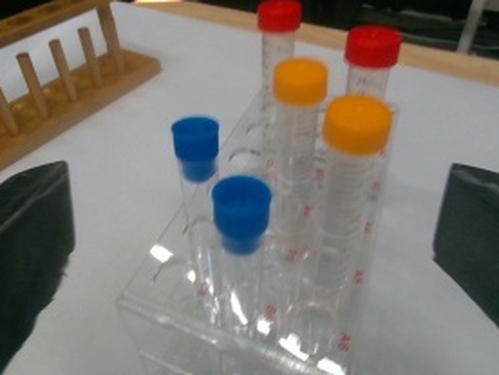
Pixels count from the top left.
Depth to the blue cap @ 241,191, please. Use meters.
Roughly 0.110 m
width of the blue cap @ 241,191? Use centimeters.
Roughly 1.4 cm
